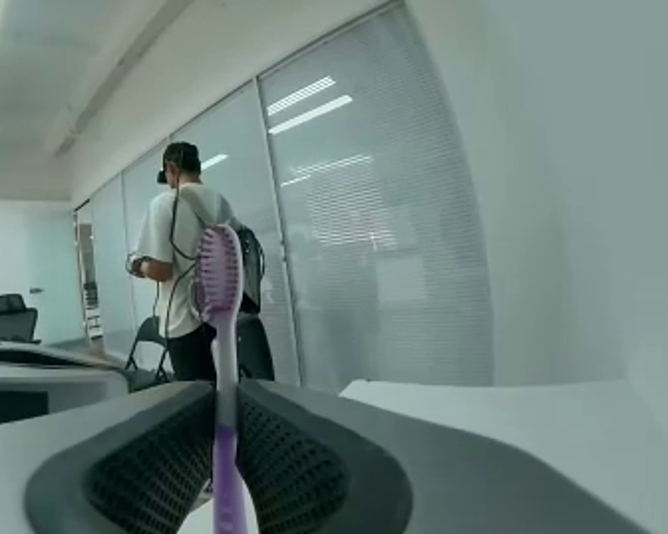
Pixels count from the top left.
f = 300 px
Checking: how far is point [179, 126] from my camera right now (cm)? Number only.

220

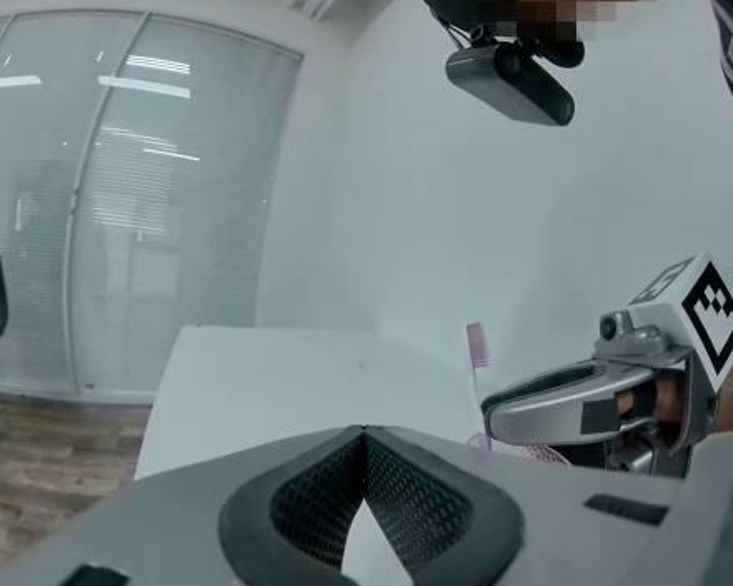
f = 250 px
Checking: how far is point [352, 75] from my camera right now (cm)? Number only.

136

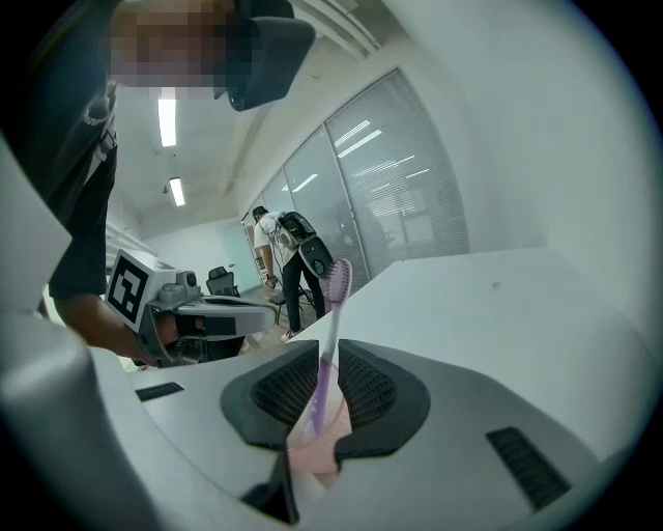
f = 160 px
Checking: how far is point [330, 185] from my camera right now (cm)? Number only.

187

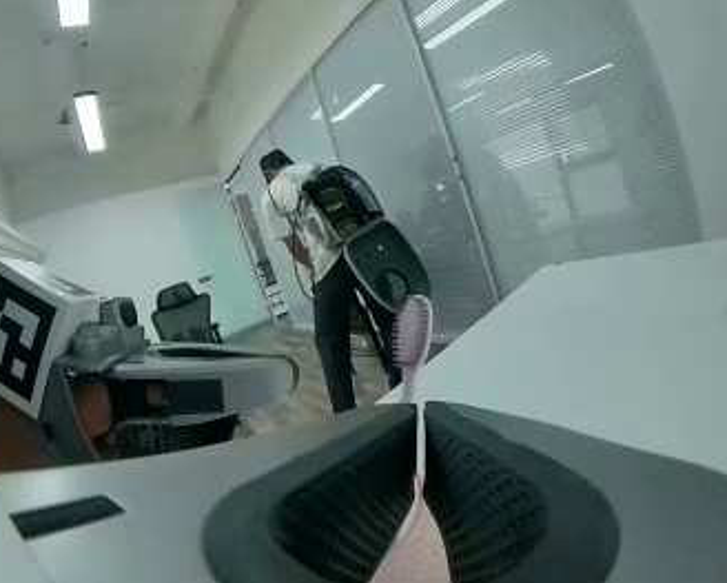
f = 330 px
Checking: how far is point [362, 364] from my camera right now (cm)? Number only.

264

